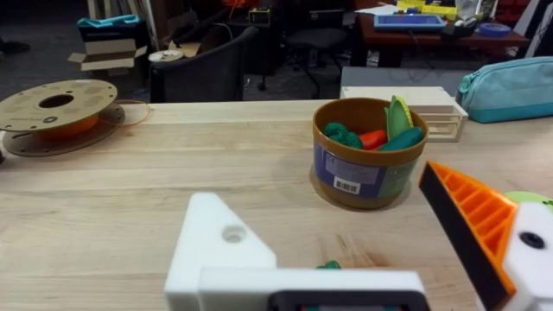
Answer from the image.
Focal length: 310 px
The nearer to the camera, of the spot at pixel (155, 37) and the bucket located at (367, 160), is the bucket located at (367, 160).
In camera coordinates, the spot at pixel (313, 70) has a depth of 3.09m.
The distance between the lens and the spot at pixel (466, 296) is 0.31m.
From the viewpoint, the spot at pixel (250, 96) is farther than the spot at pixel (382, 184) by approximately 2.36m.
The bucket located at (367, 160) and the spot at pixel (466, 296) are 0.16m apart.
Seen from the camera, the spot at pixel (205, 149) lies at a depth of 0.52m.
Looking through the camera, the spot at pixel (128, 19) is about 2.85m away.
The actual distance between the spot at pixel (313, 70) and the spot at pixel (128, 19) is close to 1.77m.
